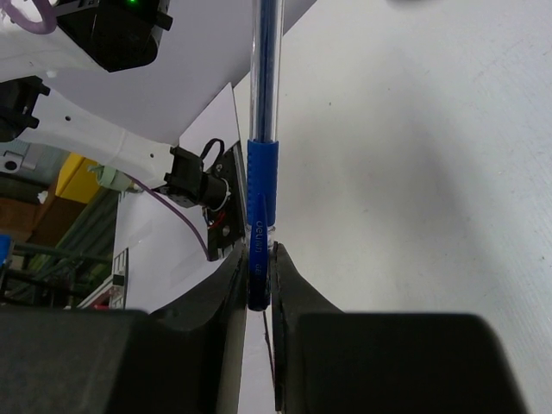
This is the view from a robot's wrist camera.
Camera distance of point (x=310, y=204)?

Approx. 50.3 centimeters.

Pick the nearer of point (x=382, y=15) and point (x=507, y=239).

Point (x=507, y=239).

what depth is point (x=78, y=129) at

Approx. 43.6 centimeters.

